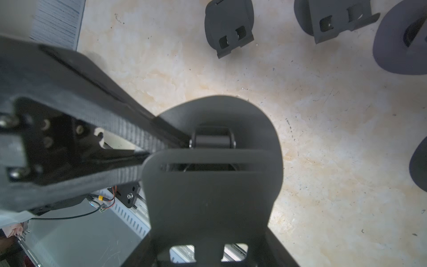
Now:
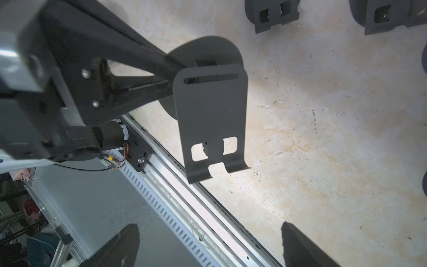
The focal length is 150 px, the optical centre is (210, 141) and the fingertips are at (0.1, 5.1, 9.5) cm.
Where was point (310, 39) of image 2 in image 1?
[269, 54]
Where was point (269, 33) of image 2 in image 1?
[231, 56]
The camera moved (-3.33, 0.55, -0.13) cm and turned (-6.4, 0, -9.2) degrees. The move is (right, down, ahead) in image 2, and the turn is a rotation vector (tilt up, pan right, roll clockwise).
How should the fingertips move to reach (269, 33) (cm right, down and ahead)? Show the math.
In image 1: (231, 56)
Lens distortion: small
With the camera's turn undone = (231, 56) rotated by (6.4, 0, 9.2) degrees = (248, 37)
Parallax in x = 248 - 269 = -21 px
Pixels from centre = 248 - 210 = 38 px
Depth = (focal length * move right - pixels from centre * move ahead) / parallax = (150 * (-3.33) - 38 * (-0.13)) / (-21) = (-499.5 - (-4.94)) / (-21) = -494.56 / (-21) = 23.6 cm
Right of the camera ~ 9.3 cm
Down from the camera ~ -15.8 cm
Offset = (right, down, depth) - fingertips = (9.3, -15.8, 23.6) - (0.1, 5.1, 9.5) = (9.2, -20.9, 14.1) cm
Between the fingers? no
